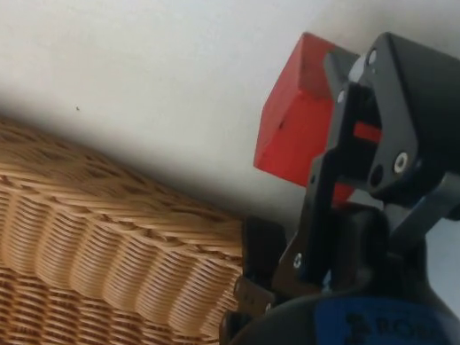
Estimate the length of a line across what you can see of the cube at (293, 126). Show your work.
Real size: about 6.6 cm
Edges: (277, 176), (323, 39)
Size in pixels = sqrt((323 - 277)^2 + (176 - 39)^2) = 145 px
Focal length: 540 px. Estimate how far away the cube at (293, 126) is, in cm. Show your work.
Distance = focal length * real size / size in pixels = 540 * 6.6 / 145 = 24.6 cm
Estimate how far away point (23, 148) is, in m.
0.292
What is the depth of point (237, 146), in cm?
30.5
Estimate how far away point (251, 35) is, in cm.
25.6
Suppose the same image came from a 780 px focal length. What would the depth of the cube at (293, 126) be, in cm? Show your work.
Distance = focal length * real size / size in pixels = 780 * 6.6 / 145 = 35.5 cm
